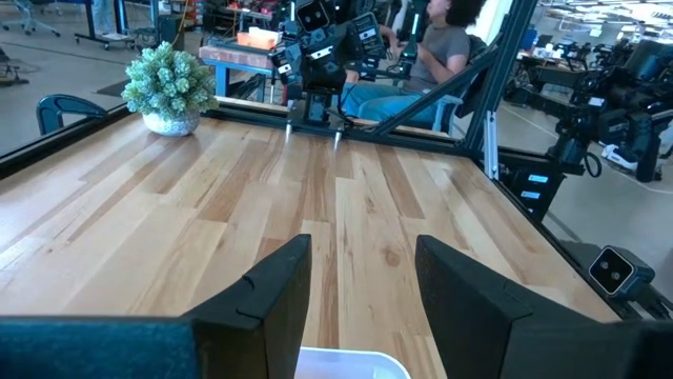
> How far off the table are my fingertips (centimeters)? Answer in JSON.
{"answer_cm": 17.9}
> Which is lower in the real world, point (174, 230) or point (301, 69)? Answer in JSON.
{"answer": "point (174, 230)"}
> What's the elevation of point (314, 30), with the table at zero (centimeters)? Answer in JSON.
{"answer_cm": 21.5}
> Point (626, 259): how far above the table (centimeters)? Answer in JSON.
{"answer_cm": 5.6}
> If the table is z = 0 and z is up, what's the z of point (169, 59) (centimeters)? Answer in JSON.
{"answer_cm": 13.4}
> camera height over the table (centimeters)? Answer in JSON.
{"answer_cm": 24.4}
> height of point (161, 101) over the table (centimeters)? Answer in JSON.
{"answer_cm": 7.7}
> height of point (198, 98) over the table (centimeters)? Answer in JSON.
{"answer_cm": 8.1}
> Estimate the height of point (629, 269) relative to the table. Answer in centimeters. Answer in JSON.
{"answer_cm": 4.9}
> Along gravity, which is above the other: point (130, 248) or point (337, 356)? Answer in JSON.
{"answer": "point (337, 356)"}
